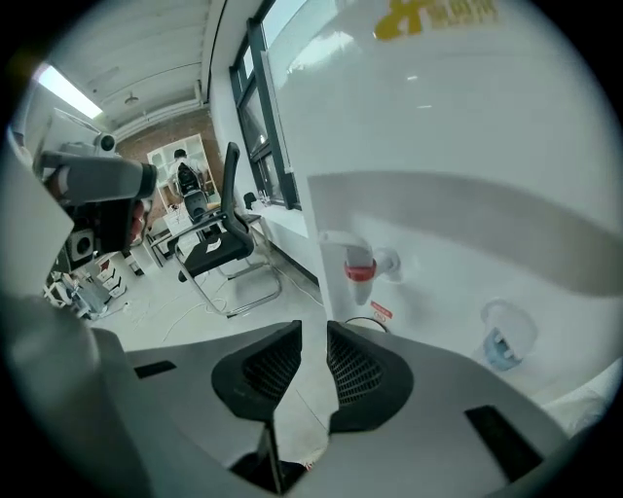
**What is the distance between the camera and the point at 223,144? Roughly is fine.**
1.7 metres

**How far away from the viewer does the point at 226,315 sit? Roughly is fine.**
0.9 metres

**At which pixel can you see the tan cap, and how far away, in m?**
can't see any tan cap

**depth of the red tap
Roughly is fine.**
0.1 metres

